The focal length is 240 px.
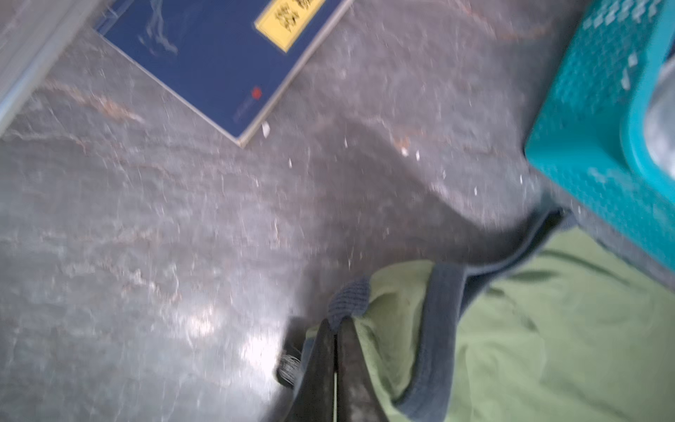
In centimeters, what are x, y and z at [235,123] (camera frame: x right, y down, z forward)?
(-7.9, -5.9, 18.5)

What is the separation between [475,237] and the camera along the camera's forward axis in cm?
24.2

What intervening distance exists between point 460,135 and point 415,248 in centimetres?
11.6

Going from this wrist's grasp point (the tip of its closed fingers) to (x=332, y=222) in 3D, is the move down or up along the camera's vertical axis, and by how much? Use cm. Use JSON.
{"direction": "up", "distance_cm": 3.5}

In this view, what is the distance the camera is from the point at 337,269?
215 millimetres

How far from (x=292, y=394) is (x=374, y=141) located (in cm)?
22.5

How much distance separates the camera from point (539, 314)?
0.243 meters

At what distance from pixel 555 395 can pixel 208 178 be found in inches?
15.77

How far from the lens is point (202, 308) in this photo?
194 millimetres

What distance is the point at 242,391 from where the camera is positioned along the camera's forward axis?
0.200m

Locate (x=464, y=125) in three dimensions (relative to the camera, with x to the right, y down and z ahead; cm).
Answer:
(12.9, -7.5, 23.9)

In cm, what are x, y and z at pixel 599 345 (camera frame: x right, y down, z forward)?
(28.8, 14.4, 25.8)

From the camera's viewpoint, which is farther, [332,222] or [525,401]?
[525,401]

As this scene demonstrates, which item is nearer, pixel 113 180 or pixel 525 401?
pixel 113 180

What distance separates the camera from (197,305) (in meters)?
0.194

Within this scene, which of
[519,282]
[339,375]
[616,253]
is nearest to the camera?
[339,375]

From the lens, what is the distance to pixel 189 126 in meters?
0.193

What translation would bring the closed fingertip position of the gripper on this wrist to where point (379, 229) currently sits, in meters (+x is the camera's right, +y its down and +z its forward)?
(0.040, -0.029, 0.127)

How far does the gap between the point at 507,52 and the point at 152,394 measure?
17.40 inches

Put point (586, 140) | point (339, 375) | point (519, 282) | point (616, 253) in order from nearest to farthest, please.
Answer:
point (339, 375)
point (586, 140)
point (519, 282)
point (616, 253)

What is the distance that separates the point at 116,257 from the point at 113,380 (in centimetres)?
8.9

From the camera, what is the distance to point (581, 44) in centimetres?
23.5

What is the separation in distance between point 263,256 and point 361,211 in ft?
0.313

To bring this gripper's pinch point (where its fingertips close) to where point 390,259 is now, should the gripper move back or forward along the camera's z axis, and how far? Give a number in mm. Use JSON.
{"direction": "forward", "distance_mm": 129}

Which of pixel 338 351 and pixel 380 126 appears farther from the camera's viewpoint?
pixel 380 126

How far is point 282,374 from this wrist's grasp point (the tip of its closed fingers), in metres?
0.150

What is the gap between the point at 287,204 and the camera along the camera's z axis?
0.207 m
